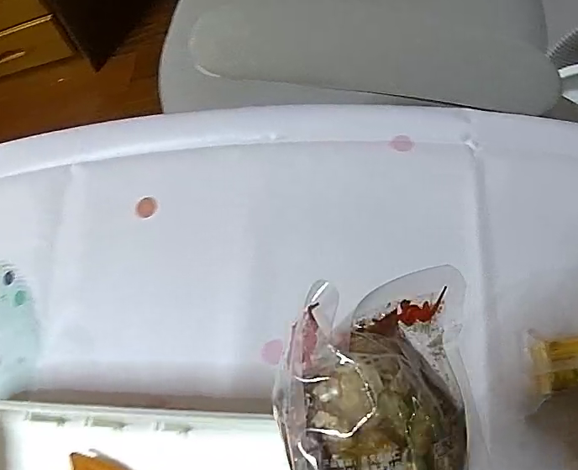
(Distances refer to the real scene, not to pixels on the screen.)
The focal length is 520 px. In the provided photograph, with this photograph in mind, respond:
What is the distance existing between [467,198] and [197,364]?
0.556ft

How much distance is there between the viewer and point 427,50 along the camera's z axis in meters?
0.30

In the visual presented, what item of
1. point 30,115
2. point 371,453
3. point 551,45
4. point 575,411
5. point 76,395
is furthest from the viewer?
point 30,115

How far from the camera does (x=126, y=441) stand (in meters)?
0.25

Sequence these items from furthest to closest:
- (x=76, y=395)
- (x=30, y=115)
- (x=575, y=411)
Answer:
1. (x=30, y=115)
2. (x=76, y=395)
3. (x=575, y=411)

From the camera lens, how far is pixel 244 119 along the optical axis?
306mm

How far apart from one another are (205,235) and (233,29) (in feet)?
0.42

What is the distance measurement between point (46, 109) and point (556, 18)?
1.15 metres

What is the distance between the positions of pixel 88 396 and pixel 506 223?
0.811 feet

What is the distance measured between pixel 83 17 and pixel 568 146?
3.720 ft

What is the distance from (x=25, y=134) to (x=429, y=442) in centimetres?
129.7

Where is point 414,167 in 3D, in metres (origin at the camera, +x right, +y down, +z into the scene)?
(0.068, -0.039, 0.283)

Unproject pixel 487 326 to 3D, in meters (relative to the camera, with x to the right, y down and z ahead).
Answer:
(0.101, 0.045, 0.248)

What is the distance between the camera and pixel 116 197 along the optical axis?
29.9 cm

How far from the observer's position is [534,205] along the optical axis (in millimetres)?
268

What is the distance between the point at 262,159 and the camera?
29.5 cm

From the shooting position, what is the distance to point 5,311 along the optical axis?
0.28 meters

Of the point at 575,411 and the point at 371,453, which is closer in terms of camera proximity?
the point at 371,453

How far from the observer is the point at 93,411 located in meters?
0.23

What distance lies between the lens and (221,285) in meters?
0.27

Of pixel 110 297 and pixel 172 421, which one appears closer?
pixel 172 421

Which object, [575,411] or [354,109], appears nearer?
[575,411]

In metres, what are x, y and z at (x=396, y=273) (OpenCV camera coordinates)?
(0.055, 0.019, 0.263)
